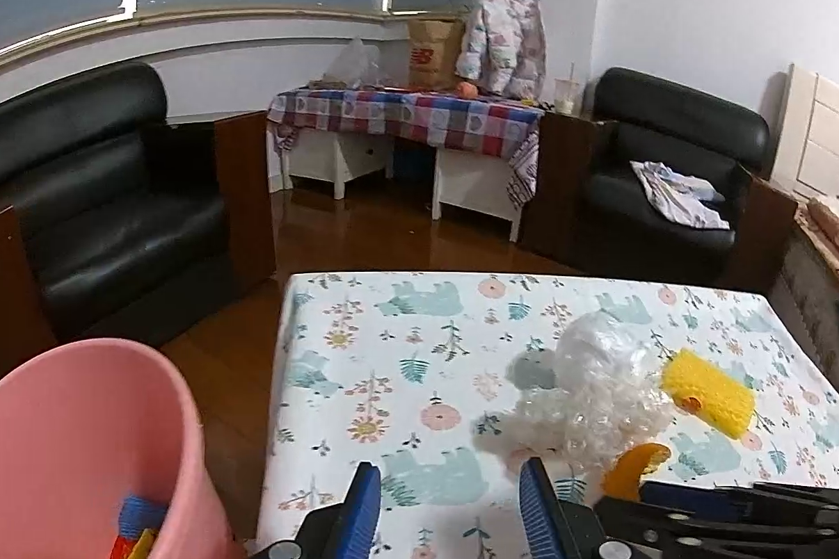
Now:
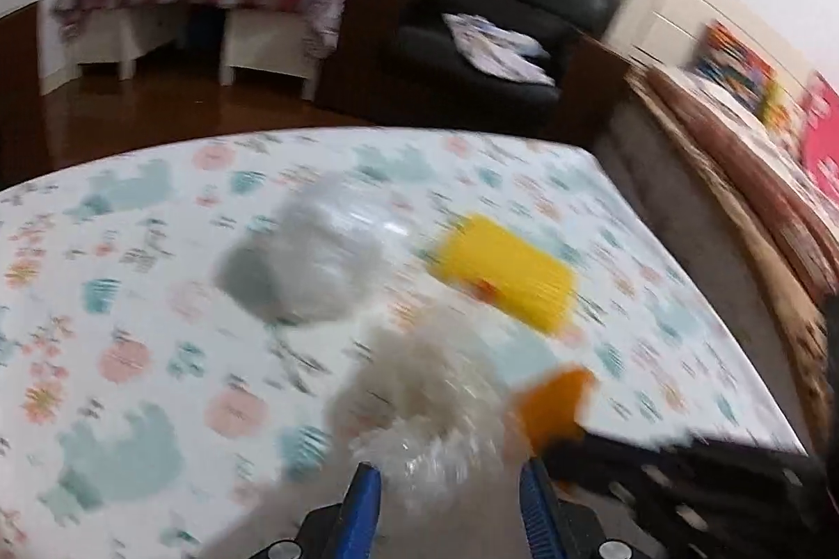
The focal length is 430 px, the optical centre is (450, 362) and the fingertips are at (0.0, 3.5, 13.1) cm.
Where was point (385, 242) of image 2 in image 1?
[634, 362]
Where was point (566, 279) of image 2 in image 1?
[748, 399]
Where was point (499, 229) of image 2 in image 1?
[699, 360]
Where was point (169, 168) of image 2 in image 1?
[457, 290]
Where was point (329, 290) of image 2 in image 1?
[596, 389]
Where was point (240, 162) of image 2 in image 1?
[511, 295]
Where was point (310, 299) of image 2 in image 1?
[584, 394]
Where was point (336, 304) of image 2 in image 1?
[601, 400]
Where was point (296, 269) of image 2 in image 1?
[573, 372]
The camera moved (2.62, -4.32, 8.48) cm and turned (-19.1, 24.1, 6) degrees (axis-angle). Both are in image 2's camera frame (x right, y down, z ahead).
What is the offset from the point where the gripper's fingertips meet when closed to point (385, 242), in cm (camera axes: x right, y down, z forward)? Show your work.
Same point in image 1: (634, 362)
Lens distortion: too large to triangulate
Depth ≈ 17.4 cm
Right of the camera ≈ -2.7 cm
Down from the camera ≈ -5.0 cm
Offset = (right, down, depth) - fingertips = (-2.7, -5.0, 17.4) - (0.0, 3.5, 13.1) = (-2.7, -8.5, 4.3) cm
Between the fingers? no
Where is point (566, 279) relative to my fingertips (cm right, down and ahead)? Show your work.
Same point in image 1: (748, 399)
Lens distortion: too large to triangulate
Depth ≈ 25.2 cm
Right of the camera ≈ 7.1 cm
Down from the camera ≈ -5.0 cm
Offset = (right, down, depth) - fingertips = (7.1, -5.0, 25.2) - (0.0, 3.5, 13.1) = (7.1, -8.5, 12.1) cm
Between the fingers? no
